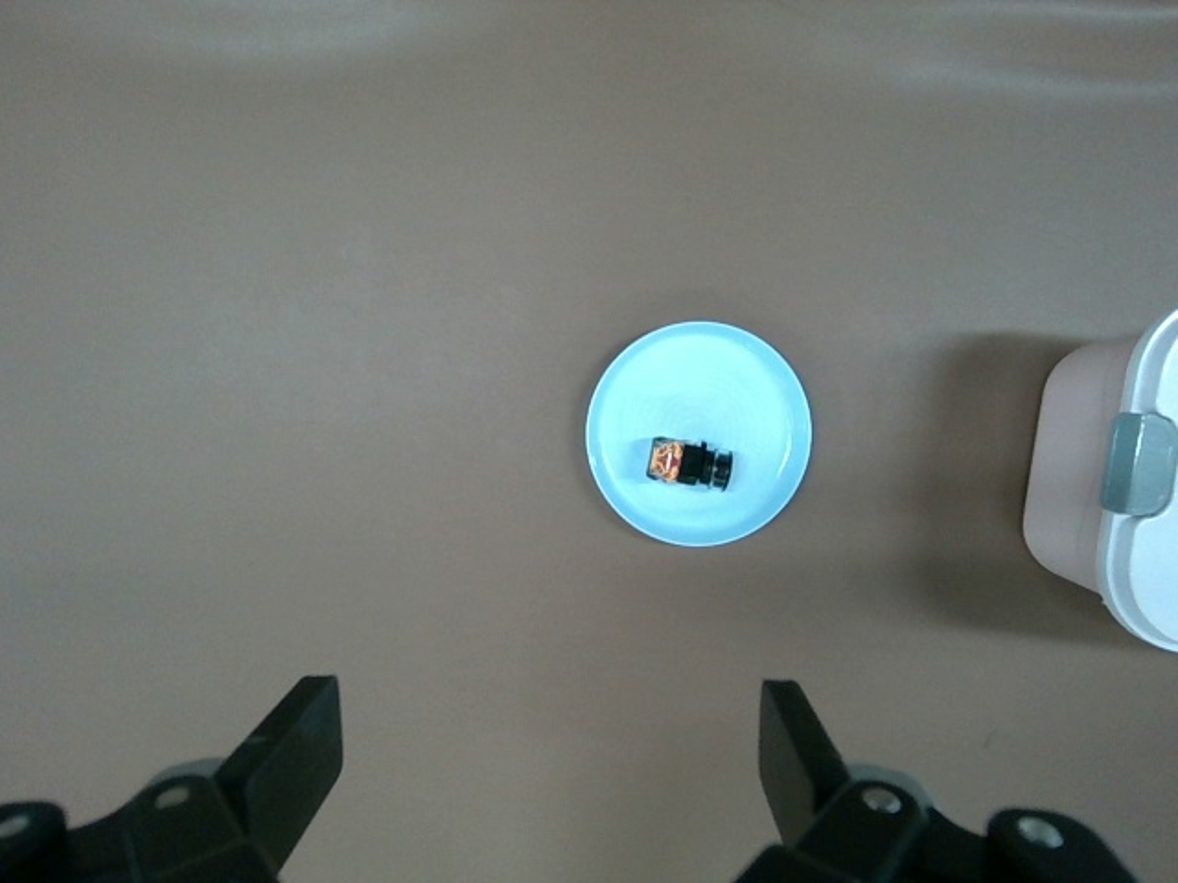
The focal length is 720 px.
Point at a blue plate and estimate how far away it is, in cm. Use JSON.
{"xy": [692, 381], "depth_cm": 60.1}
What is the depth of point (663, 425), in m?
0.604
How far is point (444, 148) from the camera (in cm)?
59.2
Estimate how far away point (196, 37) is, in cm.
58.6
